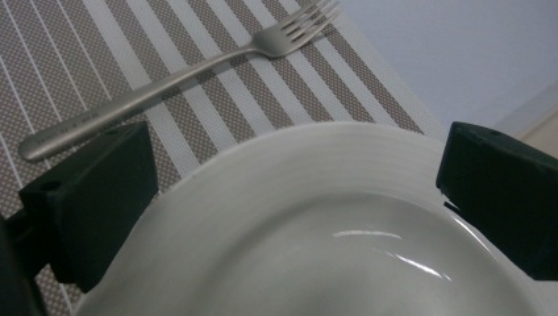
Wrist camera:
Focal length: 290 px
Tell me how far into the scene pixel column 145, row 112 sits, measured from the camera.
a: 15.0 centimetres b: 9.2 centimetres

a

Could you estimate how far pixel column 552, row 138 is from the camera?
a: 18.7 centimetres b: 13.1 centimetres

a

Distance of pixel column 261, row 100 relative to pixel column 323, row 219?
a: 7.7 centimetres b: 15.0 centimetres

a

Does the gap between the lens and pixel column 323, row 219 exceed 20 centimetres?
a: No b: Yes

a

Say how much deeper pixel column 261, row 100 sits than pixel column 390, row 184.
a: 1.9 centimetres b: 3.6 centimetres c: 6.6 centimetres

b

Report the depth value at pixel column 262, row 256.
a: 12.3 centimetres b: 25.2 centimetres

a

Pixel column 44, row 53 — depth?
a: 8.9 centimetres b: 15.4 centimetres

b

